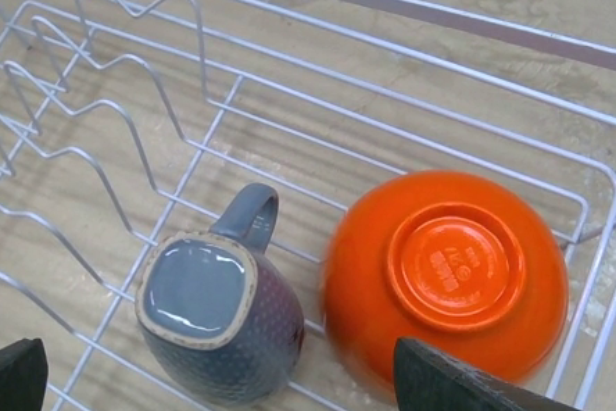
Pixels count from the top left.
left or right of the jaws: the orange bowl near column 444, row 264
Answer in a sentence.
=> Relative to my fingers, the orange bowl near column 444, row 264 is on my right.
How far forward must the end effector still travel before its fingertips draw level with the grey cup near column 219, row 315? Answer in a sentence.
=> The forward offset of the grey cup near column 219, row 315 from the gripper's fingertips along the gripper's pointing direction is 4.6 cm.
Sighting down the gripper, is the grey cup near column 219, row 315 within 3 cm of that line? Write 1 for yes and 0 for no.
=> 0
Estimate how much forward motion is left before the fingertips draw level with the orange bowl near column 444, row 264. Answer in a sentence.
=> Along the gripper's pointing direction, the orange bowl near column 444, row 264 lies ahead of the fingertips by 7.1 cm.
